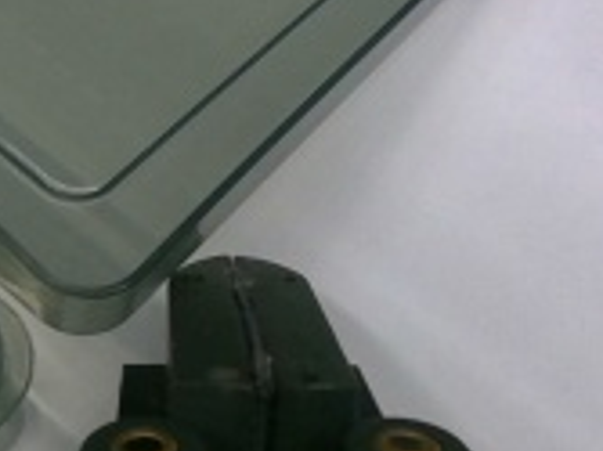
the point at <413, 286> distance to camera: 0.124 m.
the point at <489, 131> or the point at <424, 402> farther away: The point at <489, 131>.
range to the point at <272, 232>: 0.122 m.
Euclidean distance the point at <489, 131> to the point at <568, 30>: 0.028 m.
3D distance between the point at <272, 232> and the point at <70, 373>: 0.038 m.
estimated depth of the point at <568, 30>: 0.151 m.
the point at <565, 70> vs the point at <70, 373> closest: The point at <70, 373>.
